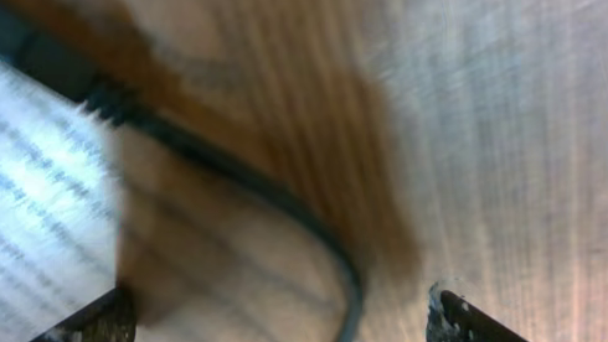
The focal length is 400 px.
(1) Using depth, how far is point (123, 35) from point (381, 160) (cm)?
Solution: About 5.5 cm.
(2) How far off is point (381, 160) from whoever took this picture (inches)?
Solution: Roughly 3.4 in.
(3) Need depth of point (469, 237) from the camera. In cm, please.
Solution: It's about 9.8 cm away.
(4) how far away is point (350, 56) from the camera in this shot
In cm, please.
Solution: About 7.5 cm from the camera.
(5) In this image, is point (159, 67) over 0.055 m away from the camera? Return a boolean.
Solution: true
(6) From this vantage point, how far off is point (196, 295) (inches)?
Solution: Its depth is about 3.7 in.
